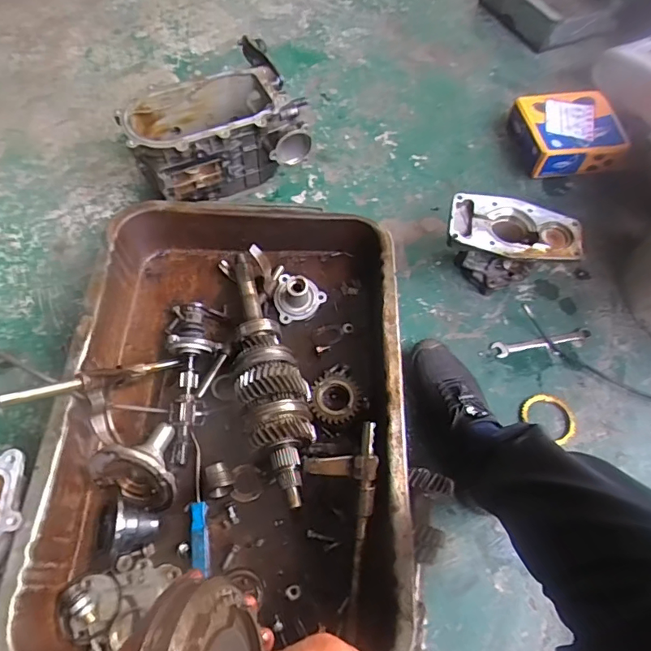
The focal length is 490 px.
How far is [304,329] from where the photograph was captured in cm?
81.6

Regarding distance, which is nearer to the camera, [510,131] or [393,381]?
[393,381]

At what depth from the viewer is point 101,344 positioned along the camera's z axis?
69.9 cm

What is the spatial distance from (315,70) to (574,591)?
1075mm

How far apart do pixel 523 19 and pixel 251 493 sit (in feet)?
3.58

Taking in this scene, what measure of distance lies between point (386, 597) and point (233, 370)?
1.160 feet

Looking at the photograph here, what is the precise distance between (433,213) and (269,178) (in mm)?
314

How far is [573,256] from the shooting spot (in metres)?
0.72

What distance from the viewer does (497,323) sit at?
0.81 m

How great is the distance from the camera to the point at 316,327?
81.0cm

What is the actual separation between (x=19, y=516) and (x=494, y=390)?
0.65 metres

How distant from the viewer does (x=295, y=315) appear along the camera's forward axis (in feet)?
2.62

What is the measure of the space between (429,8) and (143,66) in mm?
676

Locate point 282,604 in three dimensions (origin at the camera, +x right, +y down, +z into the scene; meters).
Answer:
(-0.053, 0.345, 0.609)

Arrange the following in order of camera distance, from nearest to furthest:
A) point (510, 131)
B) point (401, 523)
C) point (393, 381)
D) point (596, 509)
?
point (596, 509)
point (401, 523)
point (393, 381)
point (510, 131)

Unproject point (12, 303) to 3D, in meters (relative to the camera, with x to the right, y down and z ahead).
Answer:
(-0.505, -0.035, 0.794)

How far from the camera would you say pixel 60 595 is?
0.59m

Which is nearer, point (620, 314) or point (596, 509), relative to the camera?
point (596, 509)

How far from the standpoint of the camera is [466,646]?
0.60 meters

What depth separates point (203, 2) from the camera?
117.8 centimetres

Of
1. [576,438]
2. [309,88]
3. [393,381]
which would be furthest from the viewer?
[309,88]

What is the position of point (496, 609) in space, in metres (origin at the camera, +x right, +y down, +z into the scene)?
(0.214, 0.355, 0.615)

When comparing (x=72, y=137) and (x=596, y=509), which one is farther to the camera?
(x=72, y=137)
